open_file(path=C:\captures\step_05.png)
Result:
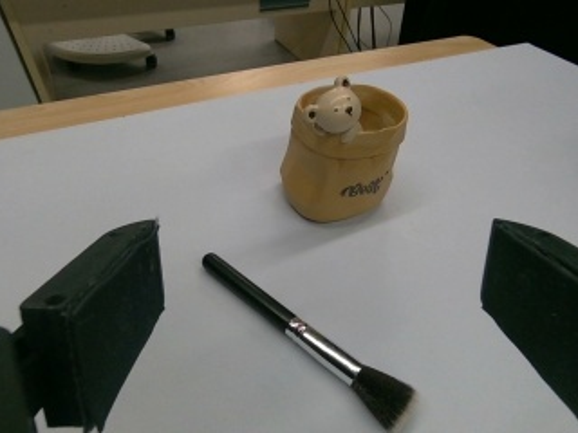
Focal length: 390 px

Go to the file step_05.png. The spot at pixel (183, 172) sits 329 mm from the camera.
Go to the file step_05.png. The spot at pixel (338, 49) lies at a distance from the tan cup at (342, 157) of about 1620 mm.
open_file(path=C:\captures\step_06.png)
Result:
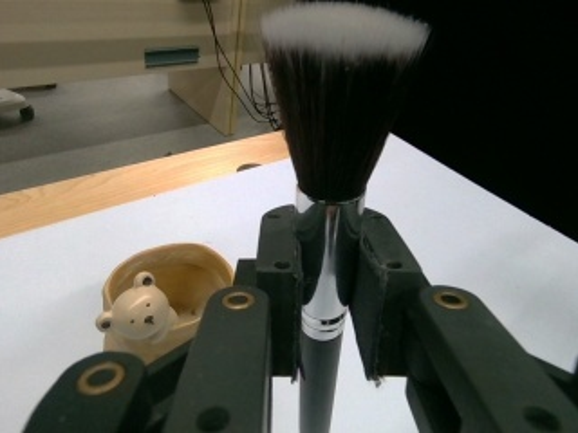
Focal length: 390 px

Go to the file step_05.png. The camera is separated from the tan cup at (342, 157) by 253 mm.
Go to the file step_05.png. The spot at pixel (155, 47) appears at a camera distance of 1984 mm.
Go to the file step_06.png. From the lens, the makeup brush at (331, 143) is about 74 mm away.
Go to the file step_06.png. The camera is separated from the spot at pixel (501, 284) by 398 mm.
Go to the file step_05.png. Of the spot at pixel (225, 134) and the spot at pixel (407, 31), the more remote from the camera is the spot at pixel (407, 31).
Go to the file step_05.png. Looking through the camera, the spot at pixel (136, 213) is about 291 mm away.
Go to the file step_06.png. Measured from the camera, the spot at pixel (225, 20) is 1482 mm away.
